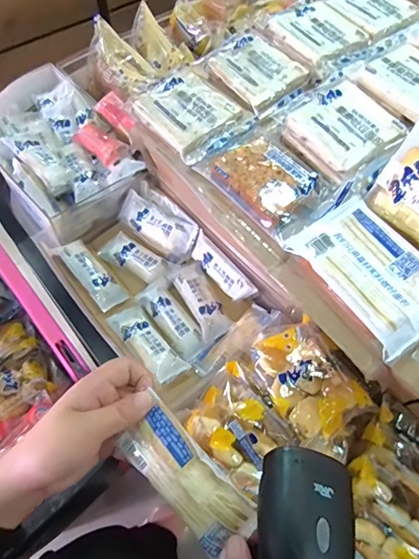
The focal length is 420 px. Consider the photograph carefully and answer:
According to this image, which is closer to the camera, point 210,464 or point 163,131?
point 210,464

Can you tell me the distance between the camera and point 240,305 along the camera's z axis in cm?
58.6

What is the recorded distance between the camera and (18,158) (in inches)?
24.59

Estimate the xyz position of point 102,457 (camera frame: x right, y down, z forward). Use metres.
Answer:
(-0.084, 0.140, 0.334)

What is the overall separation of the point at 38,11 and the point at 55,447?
1.64m

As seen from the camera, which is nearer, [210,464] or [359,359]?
[210,464]

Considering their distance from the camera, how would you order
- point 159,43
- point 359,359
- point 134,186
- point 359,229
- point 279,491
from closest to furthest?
point 279,491
point 359,359
point 359,229
point 134,186
point 159,43

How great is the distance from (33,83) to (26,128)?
0.345ft

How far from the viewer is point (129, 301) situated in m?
0.60

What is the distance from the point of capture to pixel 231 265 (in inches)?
22.59

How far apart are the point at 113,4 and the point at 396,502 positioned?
1.78m

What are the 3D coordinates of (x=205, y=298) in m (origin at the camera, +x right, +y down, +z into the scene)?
(-0.006, 0.026, 0.577)

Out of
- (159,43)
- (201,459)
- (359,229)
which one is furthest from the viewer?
(159,43)

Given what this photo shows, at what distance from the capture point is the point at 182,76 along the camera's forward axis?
1.833 ft

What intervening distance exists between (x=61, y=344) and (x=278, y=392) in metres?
0.29

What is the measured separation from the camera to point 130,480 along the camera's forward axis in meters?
1.21

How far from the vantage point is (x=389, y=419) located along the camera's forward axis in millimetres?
444

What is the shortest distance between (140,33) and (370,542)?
0.84 metres

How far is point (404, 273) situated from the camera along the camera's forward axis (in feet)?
1.30

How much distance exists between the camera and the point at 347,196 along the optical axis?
17.51 inches

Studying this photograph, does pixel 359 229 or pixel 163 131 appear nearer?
pixel 359 229

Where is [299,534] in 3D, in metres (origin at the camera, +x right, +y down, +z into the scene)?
(0.054, 0.151, 0.252)

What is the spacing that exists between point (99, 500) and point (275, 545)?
111.3 cm
